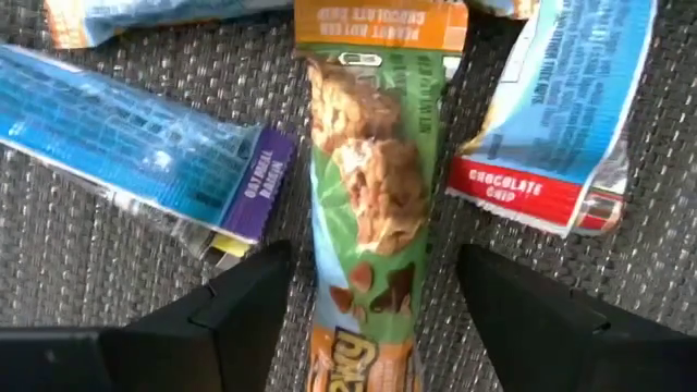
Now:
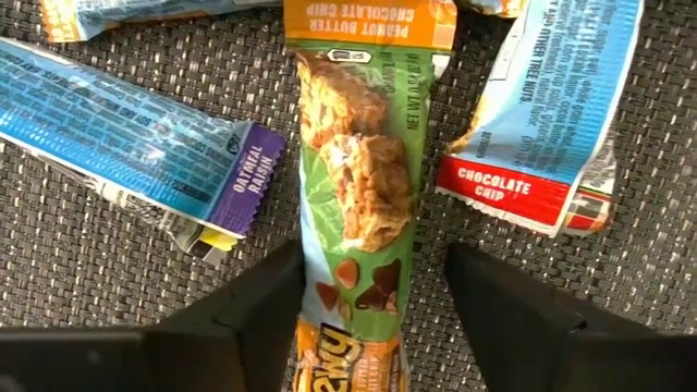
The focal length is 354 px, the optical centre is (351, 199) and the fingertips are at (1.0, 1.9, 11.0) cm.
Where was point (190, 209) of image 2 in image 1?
[202, 215]
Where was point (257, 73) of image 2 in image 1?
[266, 77]
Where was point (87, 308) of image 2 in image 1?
[98, 315]
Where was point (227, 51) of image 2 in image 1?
[235, 55]
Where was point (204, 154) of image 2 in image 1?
[215, 160]
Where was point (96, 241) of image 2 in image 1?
[106, 248]
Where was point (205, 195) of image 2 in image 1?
[217, 201]
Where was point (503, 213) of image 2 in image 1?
[515, 214]
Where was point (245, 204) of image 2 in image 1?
[257, 209]
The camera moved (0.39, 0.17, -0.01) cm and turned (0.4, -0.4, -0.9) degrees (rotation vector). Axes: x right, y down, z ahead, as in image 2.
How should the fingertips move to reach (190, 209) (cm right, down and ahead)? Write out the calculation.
Match in image 1: (202, 215)
Lens distortion: small
Corrected for the turn = (202, 215) rotated by (-0.4, 0.4, 0.9) degrees = (205, 215)
Parallax in x = 205 − 190 = 15 px
Pixels from centre = 205 − 351 = -146 px
Depth = (focal length × move right − pixels from centre × move ahead) / parallax = (354 × 0.39 − (-146) × (-0.01)) / 15 = (138.06 − 1.46) / 15 = 136.6 / 15 = 9.1 cm
Right of the camera = (x − centre x) × depth / focal length = (190 − 351) × 9.1 / 354 = -4.1 cm
Down from the camera = (y − centre y) × depth / focal length = (209 − 199) × 9.1 / 354 = 0.3 cm
Offset = (right, down, depth) − fingertips = (-4.1, 0.3, 9.1) − (1.0, 1.9, 11.0) = (-5.1, -1.6, -1.9) cm
Between the fingers? no
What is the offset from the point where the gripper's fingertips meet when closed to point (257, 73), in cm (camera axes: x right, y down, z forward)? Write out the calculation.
Match in image 1: (266, 77)
Lens distortion: small
Corrected for the turn = (266, 77) rotated by (-0.4, 0.4, 0.9) degrees = (271, 79)
Parallax in x = 271 − 257 = 14 px
Pixels from centre = 271 − 351 = -80 px
Depth = (focal length × move right − pixels from centre × move ahead) / parallax = (354 × 0.39 − (-80) × (-0.01)) / 14 = (138.06 − 0.8) / 14 = 137.26 / 14 = 9.8 cm
Right of the camera = (x − centre x) × depth / focal length = (257 − 351) × 9.8 / 354 = -2.6 cm
Down from the camera = (y − centre y) × depth / focal length = (73 − 199) × 9.8 / 354 = -3.5 cm
Offset = (right, down, depth) − fingertips = (-2.6, -3.5, 9.8) − (1.0, 1.9, 11.0) = (-3.6, -5.4, -1.2) cm
Between the fingers? no
